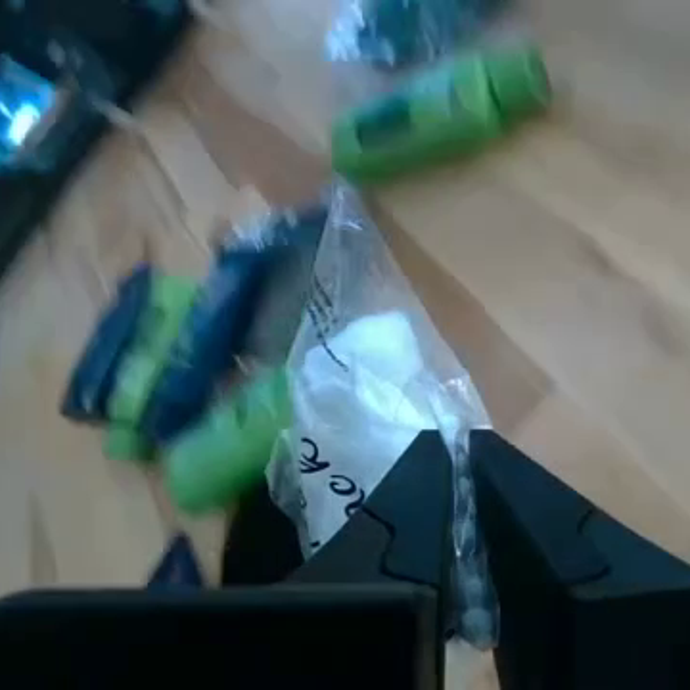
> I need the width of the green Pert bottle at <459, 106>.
It measures about 0.037 m.
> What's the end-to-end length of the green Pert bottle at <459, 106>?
0.099 m end to end.
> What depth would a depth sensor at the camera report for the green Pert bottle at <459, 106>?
It's roughly 0.247 m from the lens.
